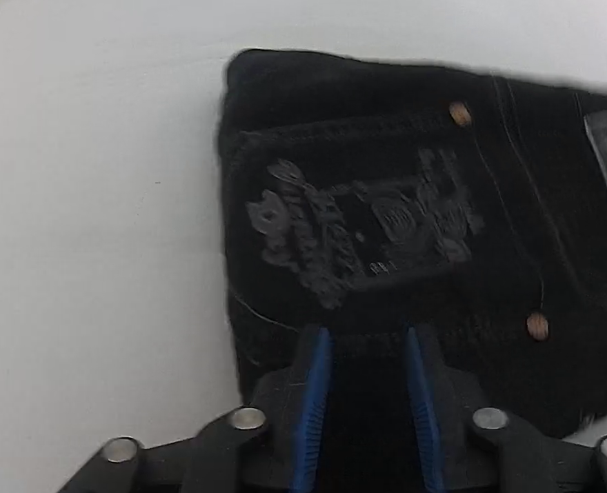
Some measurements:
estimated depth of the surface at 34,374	18.3 cm.
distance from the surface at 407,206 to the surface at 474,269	4.6 cm.
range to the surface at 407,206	21.0 cm.
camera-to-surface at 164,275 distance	21.7 cm.
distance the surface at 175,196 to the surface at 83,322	8.9 cm.
